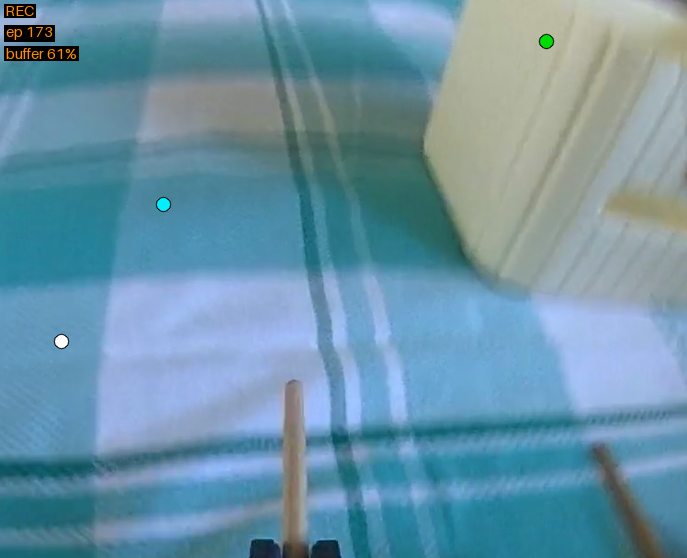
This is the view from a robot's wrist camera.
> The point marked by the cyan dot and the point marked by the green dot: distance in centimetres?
Approx. 17.2 centimetres.
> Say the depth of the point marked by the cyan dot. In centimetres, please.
Approx. 24.4 centimetres.
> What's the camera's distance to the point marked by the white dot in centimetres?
Approx. 18.6 centimetres.
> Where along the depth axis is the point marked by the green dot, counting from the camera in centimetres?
Approx. 19.0 centimetres.
